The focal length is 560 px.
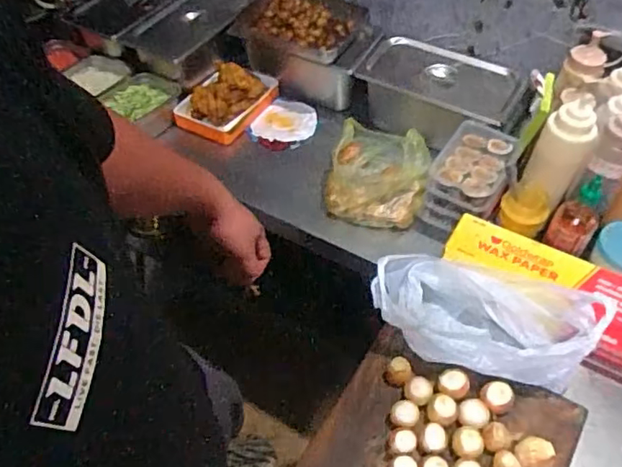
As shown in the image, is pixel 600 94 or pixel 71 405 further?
pixel 600 94

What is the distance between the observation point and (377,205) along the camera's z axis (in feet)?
3.402

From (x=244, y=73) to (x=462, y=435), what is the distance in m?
0.835

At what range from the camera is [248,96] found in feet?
3.940

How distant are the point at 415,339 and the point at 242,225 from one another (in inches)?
11.49

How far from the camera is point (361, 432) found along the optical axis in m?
0.764

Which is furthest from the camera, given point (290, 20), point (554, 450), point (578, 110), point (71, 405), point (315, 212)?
point (290, 20)

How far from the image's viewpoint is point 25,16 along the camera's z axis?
4.114 ft

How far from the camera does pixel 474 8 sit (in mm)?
1090

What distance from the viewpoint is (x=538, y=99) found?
993 mm

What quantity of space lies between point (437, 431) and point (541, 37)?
74.3 centimetres

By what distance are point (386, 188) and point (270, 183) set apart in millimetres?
246

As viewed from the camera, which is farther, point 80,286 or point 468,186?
point 468,186

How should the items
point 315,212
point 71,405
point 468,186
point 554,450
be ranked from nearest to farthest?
1. point 71,405
2. point 554,450
3. point 468,186
4. point 315,212

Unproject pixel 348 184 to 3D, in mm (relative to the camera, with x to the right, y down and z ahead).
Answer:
(68, -89, 1029)

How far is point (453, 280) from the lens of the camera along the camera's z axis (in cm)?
89.0

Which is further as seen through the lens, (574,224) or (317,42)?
(317,42)

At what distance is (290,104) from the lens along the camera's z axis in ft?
4.141

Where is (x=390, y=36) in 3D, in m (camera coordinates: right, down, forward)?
(0.168, -0.417, 1.190)

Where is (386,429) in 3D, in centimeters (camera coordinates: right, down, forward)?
(10.3, 26.6, 76.6)

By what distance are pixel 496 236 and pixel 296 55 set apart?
1.911 feet

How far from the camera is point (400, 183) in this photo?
103.1 cm

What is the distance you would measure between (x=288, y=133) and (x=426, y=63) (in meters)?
0.324
